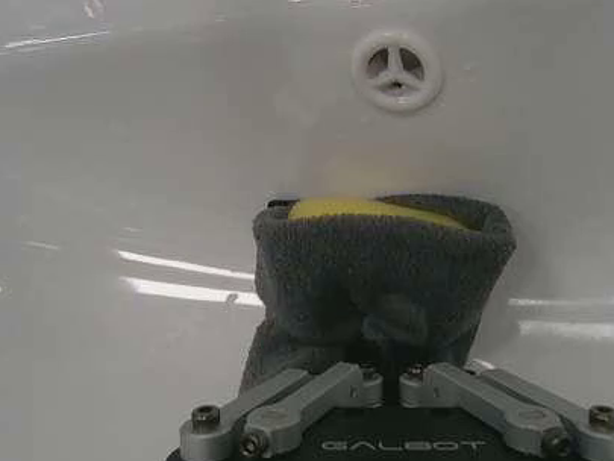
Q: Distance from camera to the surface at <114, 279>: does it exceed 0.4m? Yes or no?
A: No
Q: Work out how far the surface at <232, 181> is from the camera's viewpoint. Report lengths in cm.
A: About 22.7cm
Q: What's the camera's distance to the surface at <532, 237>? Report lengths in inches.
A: About 7.7in
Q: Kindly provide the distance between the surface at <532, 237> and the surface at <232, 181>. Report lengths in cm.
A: About 11.2cm
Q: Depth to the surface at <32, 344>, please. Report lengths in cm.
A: About 27.7cm
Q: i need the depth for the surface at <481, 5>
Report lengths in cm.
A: About 15.7cm
